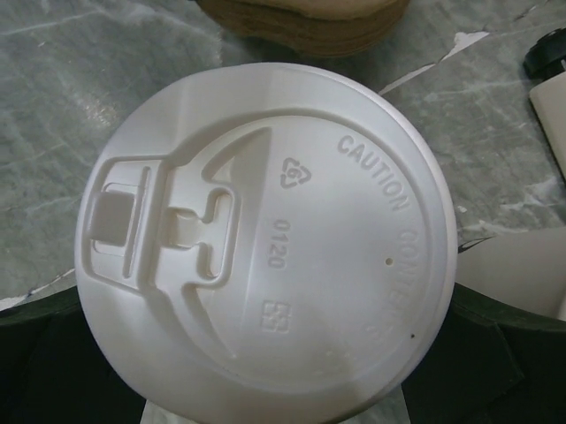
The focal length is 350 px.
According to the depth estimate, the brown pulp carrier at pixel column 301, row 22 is 13.4 cm from the camera.
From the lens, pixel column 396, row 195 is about 7.7 cm away.
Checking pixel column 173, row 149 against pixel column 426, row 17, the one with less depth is pixel column 173, row 149.
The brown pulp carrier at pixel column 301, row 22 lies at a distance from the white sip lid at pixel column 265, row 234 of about 9.7 cm.
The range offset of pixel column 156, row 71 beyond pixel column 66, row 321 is 12.5 cm.
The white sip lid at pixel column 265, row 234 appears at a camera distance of 7.7 cm.
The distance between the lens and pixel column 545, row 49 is 17.6 cm.
